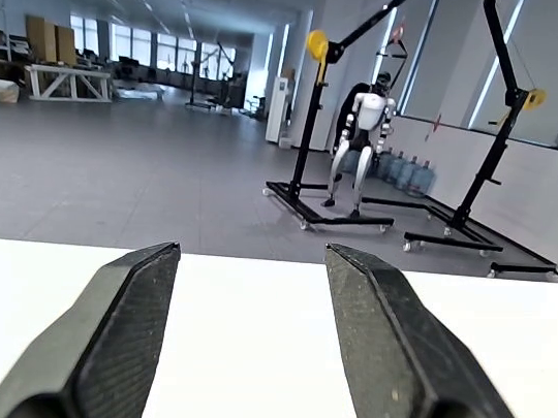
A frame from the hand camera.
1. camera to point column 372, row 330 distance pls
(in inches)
2.7
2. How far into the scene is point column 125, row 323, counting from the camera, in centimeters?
6.2
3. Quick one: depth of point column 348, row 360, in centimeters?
7.9
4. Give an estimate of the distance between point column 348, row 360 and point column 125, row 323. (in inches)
2.2
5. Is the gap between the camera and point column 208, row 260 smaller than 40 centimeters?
no
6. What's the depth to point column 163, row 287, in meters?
0.084
